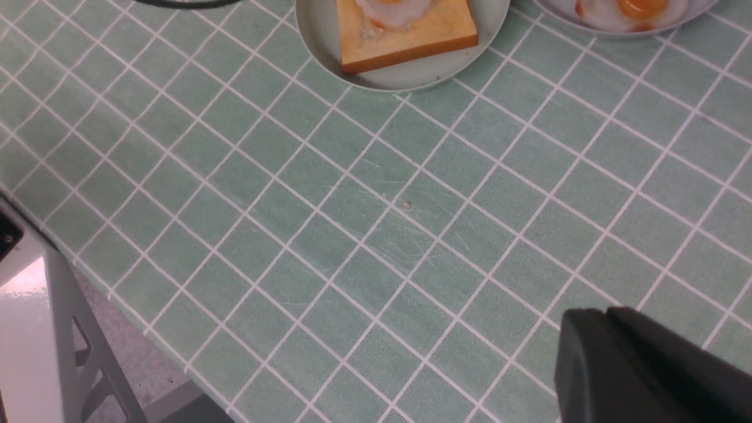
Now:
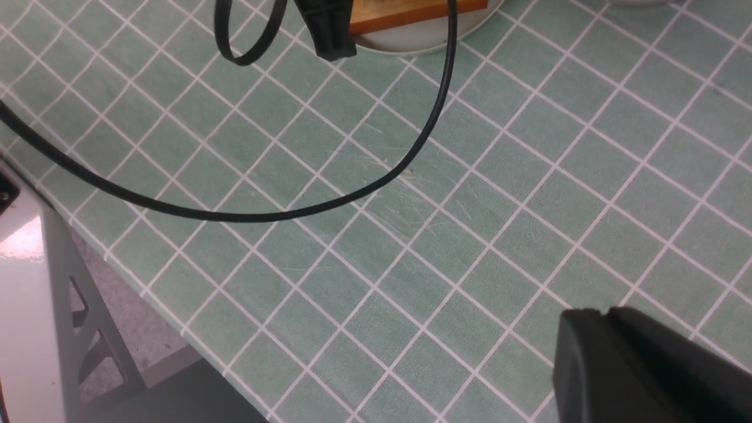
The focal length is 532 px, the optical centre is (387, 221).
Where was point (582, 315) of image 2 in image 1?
on the gripper
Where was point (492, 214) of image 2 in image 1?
[490, 245]
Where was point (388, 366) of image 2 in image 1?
[391, 400]
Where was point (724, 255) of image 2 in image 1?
[721, 280]
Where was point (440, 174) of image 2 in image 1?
[438, 206]
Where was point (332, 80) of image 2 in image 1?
[329, 118]
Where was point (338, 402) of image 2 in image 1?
out of view
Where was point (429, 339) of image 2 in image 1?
[431, 372]
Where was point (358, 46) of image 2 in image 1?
[354, 84]
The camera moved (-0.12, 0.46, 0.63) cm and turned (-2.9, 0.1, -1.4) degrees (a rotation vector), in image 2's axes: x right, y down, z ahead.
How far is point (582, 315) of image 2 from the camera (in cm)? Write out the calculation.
Same point in image 1: it moves with the camera, so can't triangulate
Depth ≈ 10.4 cm
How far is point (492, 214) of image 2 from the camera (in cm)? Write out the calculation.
Same point in image 1: (490, 245)
Lens distortion: small
Corrected for the turn = (490, 245) rotated by (2.9, -0.1, 1.4) degrees = (489, 221)
Disparity in y = 221 - 214 = 7 px, too small to triangulate
Depth ≈ 41.0 cm
